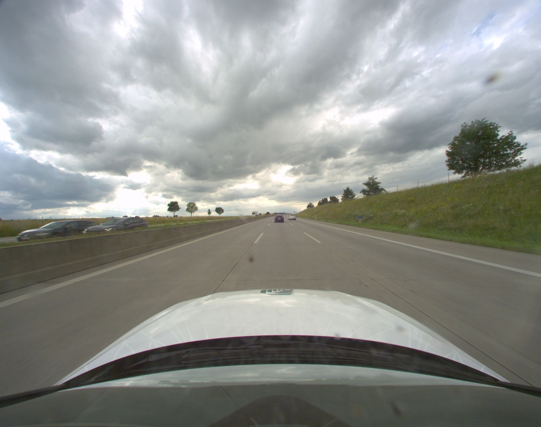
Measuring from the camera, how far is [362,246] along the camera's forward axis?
8855 mm

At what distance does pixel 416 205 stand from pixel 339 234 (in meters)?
15.7

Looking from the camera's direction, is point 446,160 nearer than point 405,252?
No

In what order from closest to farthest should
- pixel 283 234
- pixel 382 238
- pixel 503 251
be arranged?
pixel 503 251, pixel 382 238, pixel 283 234

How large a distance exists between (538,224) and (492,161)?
19237mm

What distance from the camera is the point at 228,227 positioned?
23460 mm

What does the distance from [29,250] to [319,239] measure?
1114 centimetres

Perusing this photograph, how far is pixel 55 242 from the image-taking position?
528 centimetres

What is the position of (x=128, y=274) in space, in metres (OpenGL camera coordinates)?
(-3.83, -1.60, -5.31)

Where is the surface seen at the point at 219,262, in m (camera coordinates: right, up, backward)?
(-1.77, -1.59, -6.47)

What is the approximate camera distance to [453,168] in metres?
27.1

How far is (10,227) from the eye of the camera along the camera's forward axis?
21.6 meters

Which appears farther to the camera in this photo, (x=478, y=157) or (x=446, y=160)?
(x=446, y=160)

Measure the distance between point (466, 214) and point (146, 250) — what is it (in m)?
20.6

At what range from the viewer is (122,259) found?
282 inches

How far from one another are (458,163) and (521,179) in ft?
43.8

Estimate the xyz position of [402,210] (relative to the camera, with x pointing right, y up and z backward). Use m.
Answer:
(14.60, 0.20, -23.13)

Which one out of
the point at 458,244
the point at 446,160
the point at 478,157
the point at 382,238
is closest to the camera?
the point at 458,244

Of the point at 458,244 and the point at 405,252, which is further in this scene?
the point at 458,244

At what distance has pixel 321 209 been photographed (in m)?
77.3

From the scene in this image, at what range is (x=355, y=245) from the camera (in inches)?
374

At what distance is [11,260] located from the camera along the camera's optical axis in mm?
4363

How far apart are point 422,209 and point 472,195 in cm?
391
